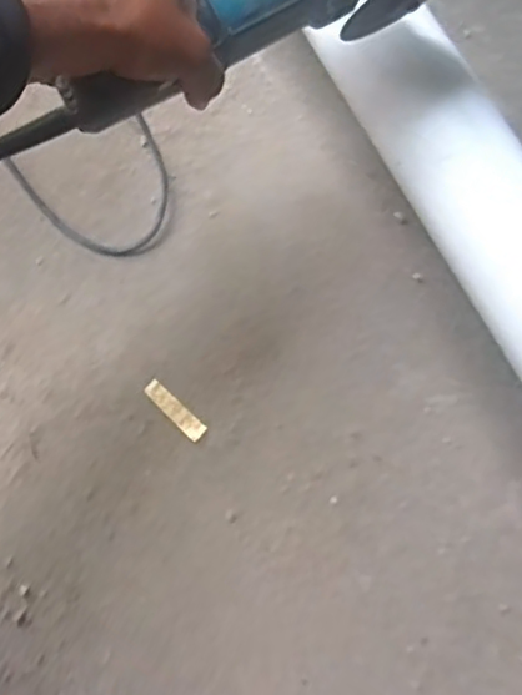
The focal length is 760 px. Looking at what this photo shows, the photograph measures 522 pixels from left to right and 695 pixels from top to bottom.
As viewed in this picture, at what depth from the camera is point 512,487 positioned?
67.5cm

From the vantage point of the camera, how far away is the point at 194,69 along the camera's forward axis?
40.2 centimetres

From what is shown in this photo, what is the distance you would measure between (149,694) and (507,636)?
284mm

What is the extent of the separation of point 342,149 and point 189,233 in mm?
161

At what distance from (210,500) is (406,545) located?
0.163 m

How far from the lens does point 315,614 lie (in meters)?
0.659

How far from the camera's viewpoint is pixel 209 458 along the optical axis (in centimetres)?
66.5

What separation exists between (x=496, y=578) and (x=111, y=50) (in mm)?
523

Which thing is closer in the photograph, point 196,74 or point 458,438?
point 196,74

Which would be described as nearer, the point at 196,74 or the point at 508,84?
the point at 196,74

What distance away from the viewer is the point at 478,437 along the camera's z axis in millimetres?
672

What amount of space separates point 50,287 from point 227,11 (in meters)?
0.334

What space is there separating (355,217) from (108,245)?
0.730 feet

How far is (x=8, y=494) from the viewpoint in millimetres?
655

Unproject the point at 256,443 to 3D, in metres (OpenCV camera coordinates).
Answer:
(-0.005, 0.076, 0.666)

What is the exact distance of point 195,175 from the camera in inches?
26.75

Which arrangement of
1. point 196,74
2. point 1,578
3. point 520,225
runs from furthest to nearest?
point 1,578, point 520,225, point 196,74

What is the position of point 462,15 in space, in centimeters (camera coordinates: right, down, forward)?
(19.6, -32.1, 70.3)

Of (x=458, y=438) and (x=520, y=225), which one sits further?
(x=458, y=438)

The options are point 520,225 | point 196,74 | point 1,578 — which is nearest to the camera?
point 196,74

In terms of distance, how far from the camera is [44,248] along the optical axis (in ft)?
2.189

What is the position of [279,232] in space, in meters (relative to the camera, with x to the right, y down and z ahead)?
(0.016, -0.104, 0.677)

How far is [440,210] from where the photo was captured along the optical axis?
0.533 metres
